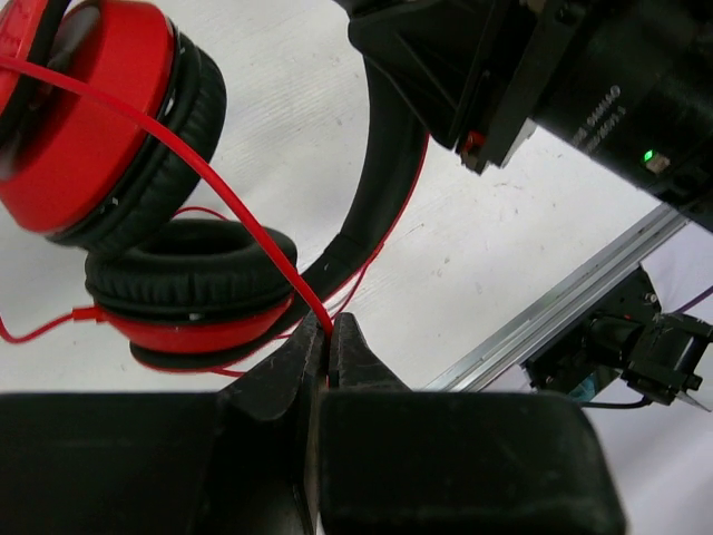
Prompt: With columns numbered from the right edge, is the column shift that would bring the headphones at pixel (189, 289) to the centre negative or positive?
a: positive
b: negative
Response: b

Prompt: To move the ear cup at pixel (162, 183) farther from the middle of the picture, which way would it have to go, right or left?
a: right
b: left
Response: b

Prompt: If you cut the photo in half but wanted to keep the headphones at pixel (189, 289), which half would you keep, right or left?
a: right
b: left
Response: b

